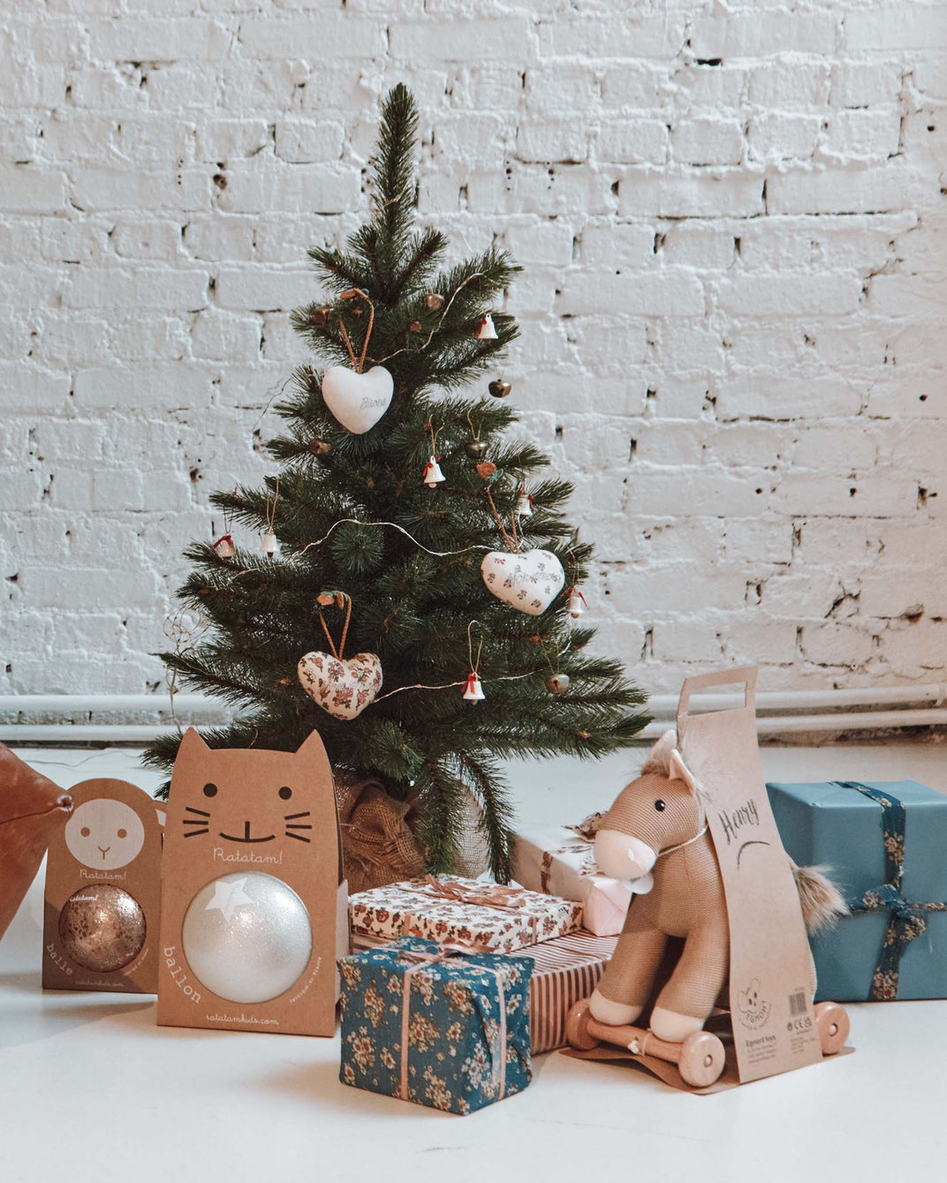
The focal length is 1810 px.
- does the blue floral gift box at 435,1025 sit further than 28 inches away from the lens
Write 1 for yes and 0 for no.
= 1
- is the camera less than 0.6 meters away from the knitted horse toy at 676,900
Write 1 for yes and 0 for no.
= 0
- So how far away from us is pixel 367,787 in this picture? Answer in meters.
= 1.636
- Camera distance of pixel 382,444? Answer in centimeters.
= 165.5
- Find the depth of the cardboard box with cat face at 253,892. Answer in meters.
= 1.373
